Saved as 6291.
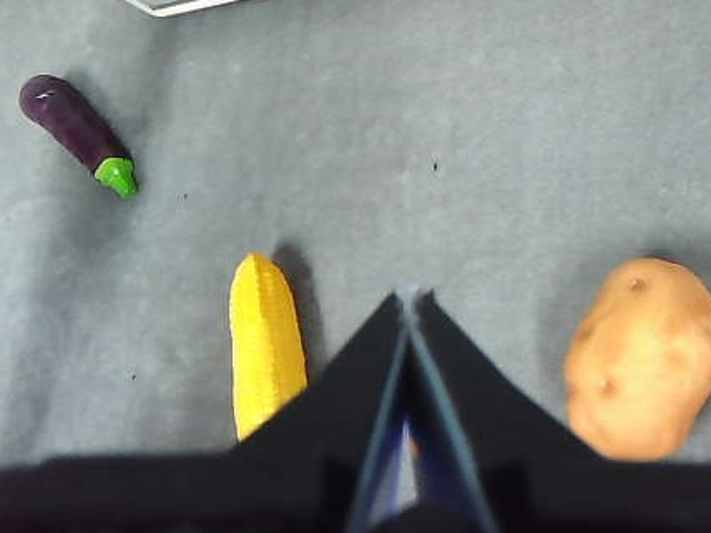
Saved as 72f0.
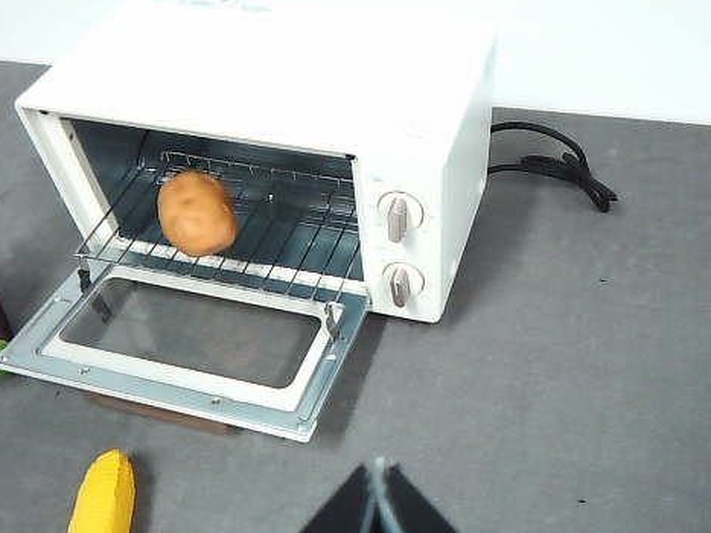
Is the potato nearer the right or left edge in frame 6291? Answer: Right
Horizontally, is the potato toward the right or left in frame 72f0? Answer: Left
